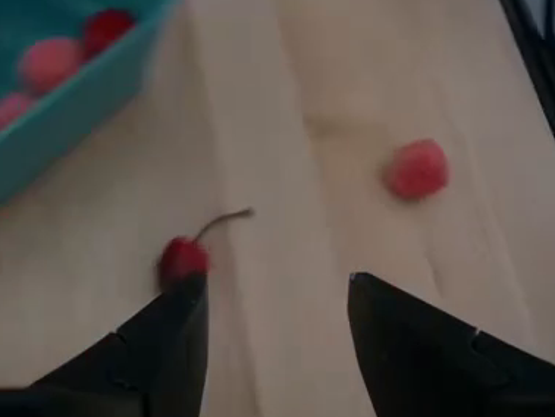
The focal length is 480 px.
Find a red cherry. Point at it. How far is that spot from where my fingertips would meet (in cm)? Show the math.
Where the fingertips would meet: at (279, 298), depth ≈ 11.0 cm
Red cherry: at (109, 24), depth ≈ 19.9 cm
Ahead = object depth - fingertip depth = 19.9 - 11.0 = 8.9 cm
Right of the fingertips ≈ -6.3 cm
Down from the fingertips ≈ -9.9 cm
Distance = sqrt(ahead^2 + right^2 + down^2) = sqrt(8.9^2 + (-6.3)^2 + (-9.9)^2) = 14.7 cm
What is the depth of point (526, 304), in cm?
23.1
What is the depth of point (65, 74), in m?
0.191
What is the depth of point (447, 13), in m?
0.287
